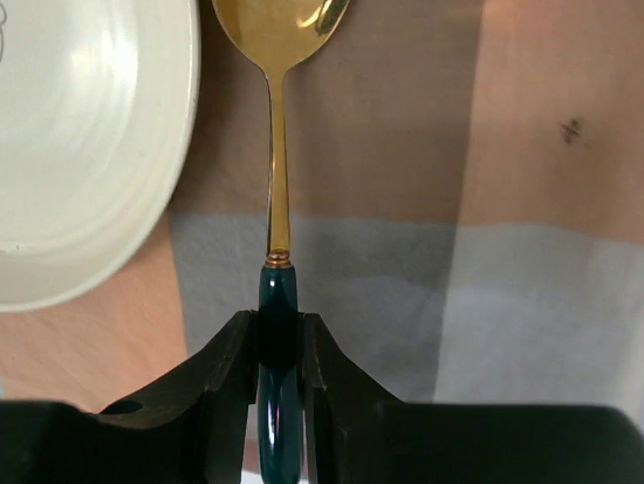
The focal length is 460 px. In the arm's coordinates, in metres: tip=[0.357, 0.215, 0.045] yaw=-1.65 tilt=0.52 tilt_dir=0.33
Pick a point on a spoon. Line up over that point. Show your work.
Spoon: at (279, 209)
Where the gripper would land: (278, 324)
Error right in the image ≈ 0.001 m
Error up in the image ≈ 0.038 m
Image right, in the arm's axes = (cos(yaw), sin(yaw)) = (cos(-1.65), sin(-1.65)) = (-0.079, -0.997)
Image up, in the arm's axes = (-sin(yaw), cos(yaw)) = (0.997, -0.079)
Move = error right * image right + error up * image up = 0.001 * (-0.079, -0.997) + 0.038 * (0.997, -0.079) = (0.038, -0.004) m
New position = tip + move = (0.357, 0.215) + (0.038, -0.004) = (0.395, 0.211) m
Distance to move = sqrt(0.038^2 + (-0.004)^2) = 0.038 m
Lined up before moving (within 0.02 m)? 0.038 >= 0.02, so no
